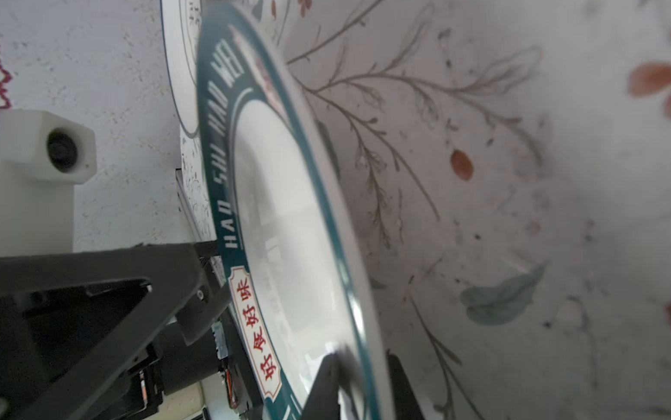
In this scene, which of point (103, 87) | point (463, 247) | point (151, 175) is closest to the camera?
point (463, 247)

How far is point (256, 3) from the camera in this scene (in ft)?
0.55

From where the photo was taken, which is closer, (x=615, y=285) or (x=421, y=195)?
(x=615, y=285)

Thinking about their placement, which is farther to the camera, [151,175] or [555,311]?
[151,175]

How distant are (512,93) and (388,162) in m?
0.04

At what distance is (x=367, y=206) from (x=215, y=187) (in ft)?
0.39

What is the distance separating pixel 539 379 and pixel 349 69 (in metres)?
0.10

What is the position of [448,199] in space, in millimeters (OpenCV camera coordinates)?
(32, -3, 78)

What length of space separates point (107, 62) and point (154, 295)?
458 mm

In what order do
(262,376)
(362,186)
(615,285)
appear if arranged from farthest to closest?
(262,376) > (362,186) > (615,285)

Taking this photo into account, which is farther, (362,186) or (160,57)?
(160,57)

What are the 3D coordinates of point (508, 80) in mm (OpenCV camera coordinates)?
(39, -27, 61)

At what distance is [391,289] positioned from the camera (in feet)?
0.33

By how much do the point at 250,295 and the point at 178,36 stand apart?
0.25m

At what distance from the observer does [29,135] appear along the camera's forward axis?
6.03 inches

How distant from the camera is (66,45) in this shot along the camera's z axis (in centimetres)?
40.0

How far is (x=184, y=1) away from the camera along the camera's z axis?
0.28 meters

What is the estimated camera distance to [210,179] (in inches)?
7.46

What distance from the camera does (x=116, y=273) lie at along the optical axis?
107 millimetres

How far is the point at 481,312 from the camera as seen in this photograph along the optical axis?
7.4 centimetres

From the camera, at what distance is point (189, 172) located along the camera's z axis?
0.42 metres

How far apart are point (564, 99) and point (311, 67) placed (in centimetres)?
10.1

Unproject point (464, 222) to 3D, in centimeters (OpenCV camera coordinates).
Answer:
(3.5, 0.3, 7.4)
